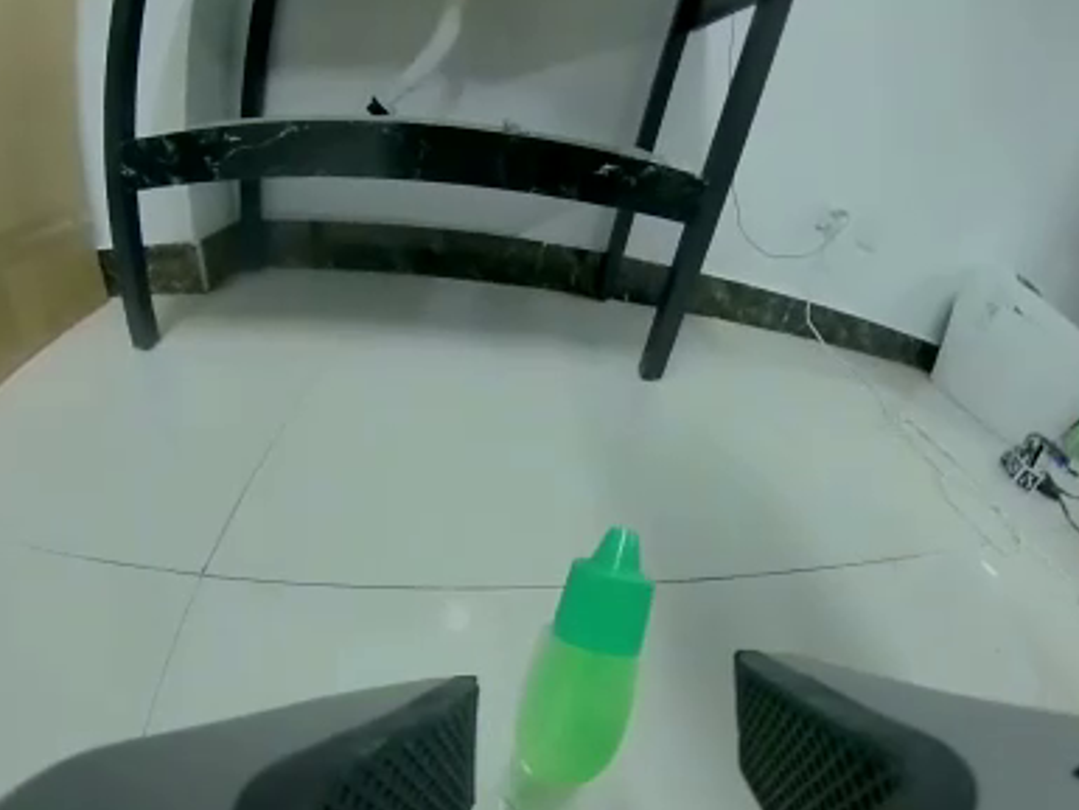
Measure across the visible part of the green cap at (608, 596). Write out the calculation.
Real span: about 4.0 cm
Edges: (592, 651), (629, 531)
Span in the image = sqrt((629 - 592)^2 + (651 - 531)^2) = 126 px
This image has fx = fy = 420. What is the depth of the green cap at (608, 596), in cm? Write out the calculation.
Depth = focal length * real span / span in the image = 420 * 4.0 / 126 = 13.3 cm
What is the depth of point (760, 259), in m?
1.097
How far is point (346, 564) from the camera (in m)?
0.338
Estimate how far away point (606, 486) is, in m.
0.505
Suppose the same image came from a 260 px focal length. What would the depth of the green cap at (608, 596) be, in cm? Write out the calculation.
Depth = focal length * real span / span in the image = 260 * 4.0 / 126 = 8.3 cm
